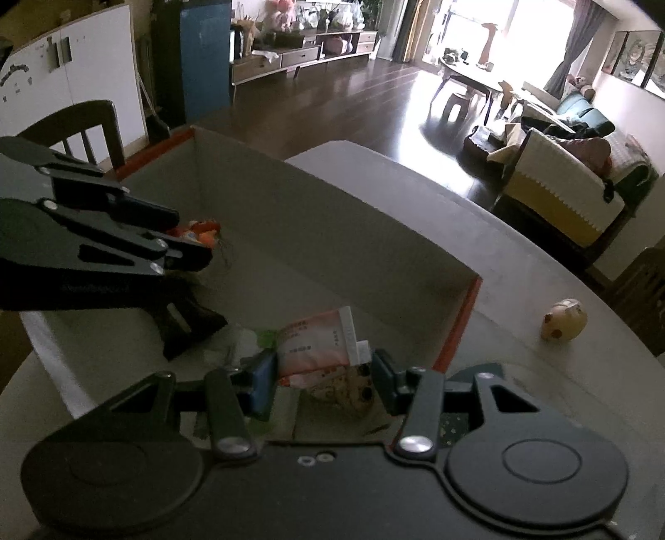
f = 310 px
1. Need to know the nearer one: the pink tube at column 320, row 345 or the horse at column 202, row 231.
The pink tube.
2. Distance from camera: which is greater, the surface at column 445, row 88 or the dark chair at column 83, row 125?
The surface at column 445, row 88.
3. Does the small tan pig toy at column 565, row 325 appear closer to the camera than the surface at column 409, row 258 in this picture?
Nope.
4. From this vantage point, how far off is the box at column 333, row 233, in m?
0.246 m.
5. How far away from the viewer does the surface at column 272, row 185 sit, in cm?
24.8 cm.
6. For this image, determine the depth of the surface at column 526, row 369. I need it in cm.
27.8 cm.
